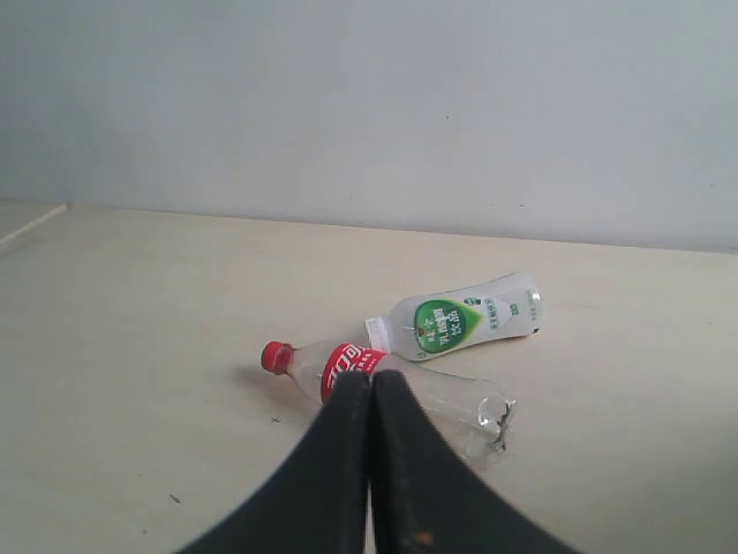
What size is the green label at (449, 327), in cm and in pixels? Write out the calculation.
True span ≈ 6.0 cm
Edges: (415, 327), (475, 327)
Span in the image = 475 - 415 = 60 px
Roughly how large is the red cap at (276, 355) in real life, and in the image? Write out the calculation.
True span ≈ 3.0 cm
Edges: (272, 372), (280, 341)
Span in the image = √((280 - 272)² + (372 - 341)²) = 32 px
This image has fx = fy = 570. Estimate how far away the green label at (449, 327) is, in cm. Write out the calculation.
Distance from the camera = focal length · true span / span in the image = 570 · 6.0 / 60 = 57.0 cm
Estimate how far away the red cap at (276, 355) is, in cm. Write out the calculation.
Distance from the camera = focal length · true span / span in the image = 570 · 3.0 / 32 = 53.4 cm
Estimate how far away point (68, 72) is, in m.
0.913
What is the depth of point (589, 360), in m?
0.553
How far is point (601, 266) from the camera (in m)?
0.692
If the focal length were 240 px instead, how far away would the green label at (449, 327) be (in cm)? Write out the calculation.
Distance from the camera = focal length · true span / span in the image = 240 · 6.0 / 60 = 24.0 cm
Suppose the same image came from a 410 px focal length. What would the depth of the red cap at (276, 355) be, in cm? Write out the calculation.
Distance from the camera = focal length · true span / span in the image = 410 · 3.0 / 32 = 38.4 cm
